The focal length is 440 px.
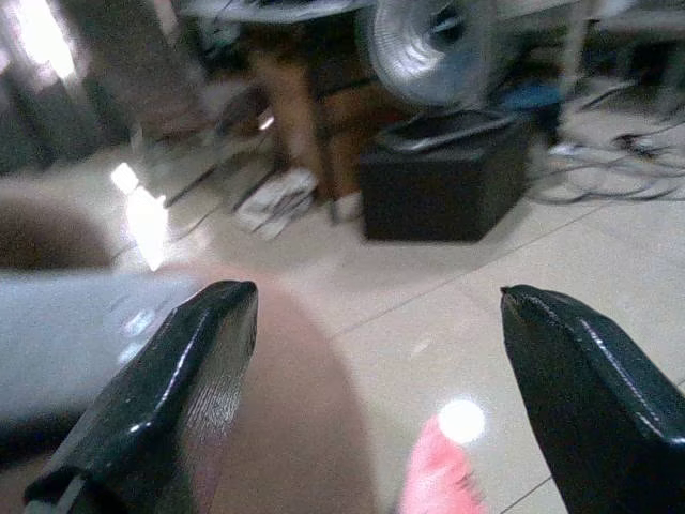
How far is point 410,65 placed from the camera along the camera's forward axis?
1.188 metres

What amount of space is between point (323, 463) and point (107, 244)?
0.620 metres

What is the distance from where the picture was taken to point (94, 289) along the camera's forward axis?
570 mm

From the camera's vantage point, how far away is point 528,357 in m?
0.089

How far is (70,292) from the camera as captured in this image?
55.5cm

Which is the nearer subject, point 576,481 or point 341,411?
point 576,481

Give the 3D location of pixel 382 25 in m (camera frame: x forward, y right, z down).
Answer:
(1.154, 0.097, -0.612)

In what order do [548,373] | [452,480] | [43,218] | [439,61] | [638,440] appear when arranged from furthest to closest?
1. [439,61]
2. [43,218]
3. [452,480]
4. [548,373]
5. [638,440]

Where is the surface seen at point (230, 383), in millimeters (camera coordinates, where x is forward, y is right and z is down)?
(87, -23, 25)

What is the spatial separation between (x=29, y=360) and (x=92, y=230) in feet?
1.353

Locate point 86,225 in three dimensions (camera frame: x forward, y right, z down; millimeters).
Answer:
(830, -491, -60)

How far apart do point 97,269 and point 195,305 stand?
2.841 ft

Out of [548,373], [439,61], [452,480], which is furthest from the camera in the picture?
[439,61]

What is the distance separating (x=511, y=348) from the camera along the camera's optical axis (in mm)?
99

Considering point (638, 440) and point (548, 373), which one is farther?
point (548, 373)

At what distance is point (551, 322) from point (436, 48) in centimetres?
125.9

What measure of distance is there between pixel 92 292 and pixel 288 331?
0.885 ft

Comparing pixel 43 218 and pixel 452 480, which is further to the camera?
pixel 43 218

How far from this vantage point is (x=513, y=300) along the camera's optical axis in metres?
0.098

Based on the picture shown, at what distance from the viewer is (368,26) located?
1153 mm

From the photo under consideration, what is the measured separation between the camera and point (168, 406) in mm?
61

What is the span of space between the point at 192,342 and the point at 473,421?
942 mm

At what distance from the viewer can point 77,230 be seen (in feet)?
2.667
